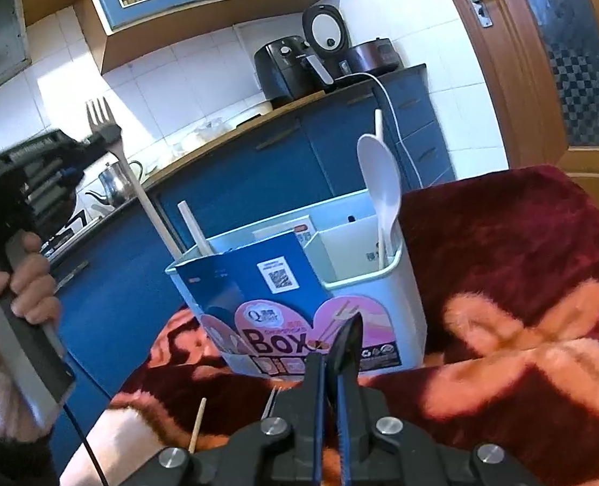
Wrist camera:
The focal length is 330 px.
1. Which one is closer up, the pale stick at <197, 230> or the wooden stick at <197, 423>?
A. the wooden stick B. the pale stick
A. the wooden stick
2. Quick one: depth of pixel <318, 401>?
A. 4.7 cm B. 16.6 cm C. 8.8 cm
C. 8.8 cm
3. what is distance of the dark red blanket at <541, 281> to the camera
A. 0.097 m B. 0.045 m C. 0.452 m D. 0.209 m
D. 0.209 m
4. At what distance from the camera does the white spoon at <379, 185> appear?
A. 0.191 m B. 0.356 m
A. 0.191 m
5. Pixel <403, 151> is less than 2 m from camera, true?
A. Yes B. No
A. Yes
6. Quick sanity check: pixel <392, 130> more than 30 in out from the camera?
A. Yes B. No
A. Yes
